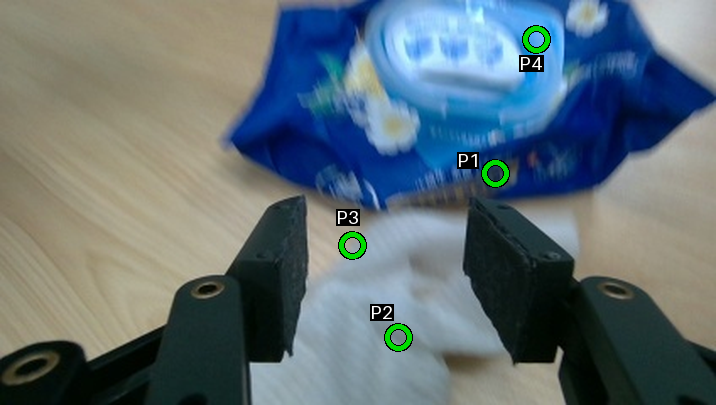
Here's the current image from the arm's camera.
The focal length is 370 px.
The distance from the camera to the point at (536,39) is 19.0 centimeters.
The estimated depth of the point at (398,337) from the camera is 13.8 centimeters.
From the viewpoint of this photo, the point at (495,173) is 16.5 centimeters away.
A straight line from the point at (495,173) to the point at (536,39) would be 8.2 centimeters long.
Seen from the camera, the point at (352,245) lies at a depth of 16.3 centimeters.
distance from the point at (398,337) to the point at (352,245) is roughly 4.4 centimeters
